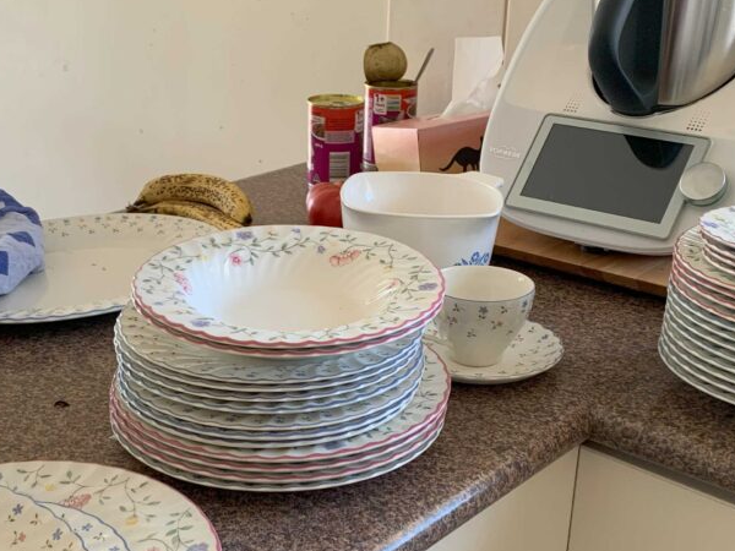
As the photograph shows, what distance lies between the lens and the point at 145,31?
2377mm

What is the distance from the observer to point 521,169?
1091 millimetres

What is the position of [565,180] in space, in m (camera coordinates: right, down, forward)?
(0.21, -0.10, 1.06)

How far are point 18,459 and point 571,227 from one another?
23.2 inches

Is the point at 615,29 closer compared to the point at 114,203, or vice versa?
the point at 615,29

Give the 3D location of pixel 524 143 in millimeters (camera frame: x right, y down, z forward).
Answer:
(171, -143, 1101)

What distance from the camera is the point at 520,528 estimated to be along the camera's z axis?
0.79 m

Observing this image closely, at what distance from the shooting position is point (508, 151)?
111 cm

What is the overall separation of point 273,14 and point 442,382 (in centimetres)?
170

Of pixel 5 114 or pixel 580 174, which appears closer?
pixel 580 174

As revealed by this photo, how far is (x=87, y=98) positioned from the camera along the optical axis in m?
2.46

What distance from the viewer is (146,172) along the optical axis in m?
2.49

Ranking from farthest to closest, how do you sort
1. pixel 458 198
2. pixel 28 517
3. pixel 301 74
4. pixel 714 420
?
pixel 301 74 → pixel 458 198 → pixel 714 420 → pixel 28 517

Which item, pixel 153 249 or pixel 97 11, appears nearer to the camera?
pixel 153 249

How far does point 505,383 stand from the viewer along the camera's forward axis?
0.82 metres

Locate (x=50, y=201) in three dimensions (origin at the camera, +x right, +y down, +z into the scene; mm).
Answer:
(-813, -190, 2570)

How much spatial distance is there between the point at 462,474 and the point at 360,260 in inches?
7.0

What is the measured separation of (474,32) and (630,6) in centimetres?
52

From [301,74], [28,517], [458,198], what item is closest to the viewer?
[28,517]

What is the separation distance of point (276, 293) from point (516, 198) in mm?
395

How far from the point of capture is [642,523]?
2.65 ft

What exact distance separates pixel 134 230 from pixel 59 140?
5.05ft

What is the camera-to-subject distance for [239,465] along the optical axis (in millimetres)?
657
